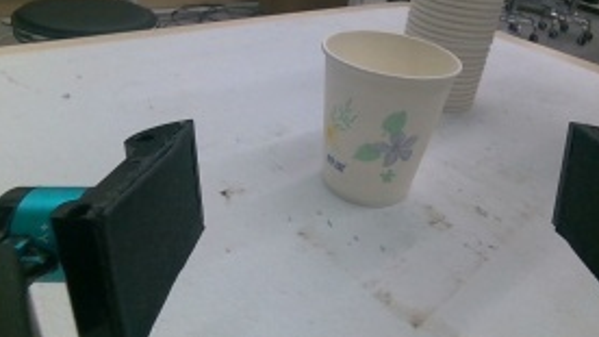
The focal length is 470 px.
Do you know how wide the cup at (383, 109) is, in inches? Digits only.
2.4
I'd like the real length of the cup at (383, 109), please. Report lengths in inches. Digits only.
3.9
